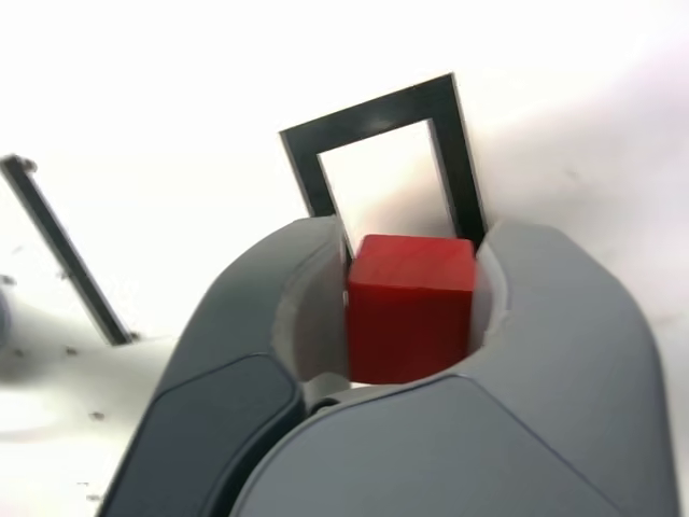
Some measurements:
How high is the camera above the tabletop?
23.4 centimeters

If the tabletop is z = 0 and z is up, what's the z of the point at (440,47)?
0.0 centimeters

